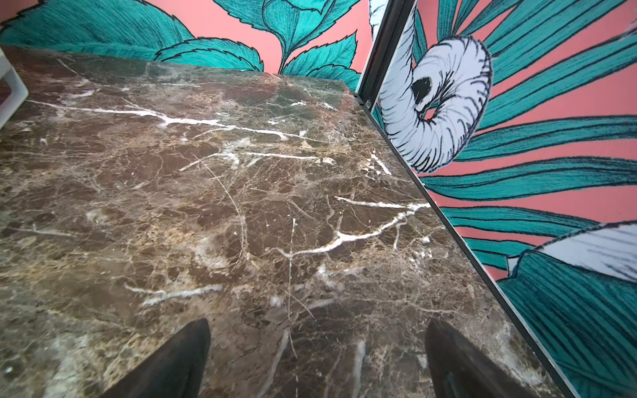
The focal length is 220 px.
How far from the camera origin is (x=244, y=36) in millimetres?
354

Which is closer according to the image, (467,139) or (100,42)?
(467,139)

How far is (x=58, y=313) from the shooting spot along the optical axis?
13.2cm

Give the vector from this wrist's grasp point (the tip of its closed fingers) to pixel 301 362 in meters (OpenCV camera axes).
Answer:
(-0.008, 0.043, 0.049)

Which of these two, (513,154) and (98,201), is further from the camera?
(513,154)

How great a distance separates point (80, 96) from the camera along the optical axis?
25.1 centimetres

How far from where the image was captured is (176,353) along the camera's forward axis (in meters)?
0.075

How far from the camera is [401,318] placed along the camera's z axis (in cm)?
17.4

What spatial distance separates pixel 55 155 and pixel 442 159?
437 mm

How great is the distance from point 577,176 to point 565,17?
134mm

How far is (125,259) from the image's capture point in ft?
0.519

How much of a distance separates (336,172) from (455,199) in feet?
0.590

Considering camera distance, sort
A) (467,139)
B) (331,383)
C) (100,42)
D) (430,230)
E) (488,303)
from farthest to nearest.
(100,42)
(467,139)
(430,230)
(488,303)
(331,383)

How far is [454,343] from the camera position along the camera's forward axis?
0.072 m

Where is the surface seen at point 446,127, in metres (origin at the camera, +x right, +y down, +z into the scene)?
(0.187, -0.105, 0.319)

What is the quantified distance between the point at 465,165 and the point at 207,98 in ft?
1.166

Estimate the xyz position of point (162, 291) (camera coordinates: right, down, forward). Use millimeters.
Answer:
(-104, 54, 151)

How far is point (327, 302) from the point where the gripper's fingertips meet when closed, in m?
0.078

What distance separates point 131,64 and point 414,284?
1.435 feet

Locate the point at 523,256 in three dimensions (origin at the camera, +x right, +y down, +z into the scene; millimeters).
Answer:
(227, 51, 244)

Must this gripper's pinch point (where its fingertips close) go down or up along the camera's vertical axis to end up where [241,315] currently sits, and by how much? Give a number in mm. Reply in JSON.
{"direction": "down", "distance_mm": 19}

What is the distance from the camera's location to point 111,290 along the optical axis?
145mm

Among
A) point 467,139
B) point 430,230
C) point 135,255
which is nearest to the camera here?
point 135,255

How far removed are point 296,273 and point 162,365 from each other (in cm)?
11.4

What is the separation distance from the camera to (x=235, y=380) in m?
0.131

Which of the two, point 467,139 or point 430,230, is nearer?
point 430,230

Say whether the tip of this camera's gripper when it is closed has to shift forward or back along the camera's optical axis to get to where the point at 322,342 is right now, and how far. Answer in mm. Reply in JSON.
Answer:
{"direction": "forward", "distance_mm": 59}
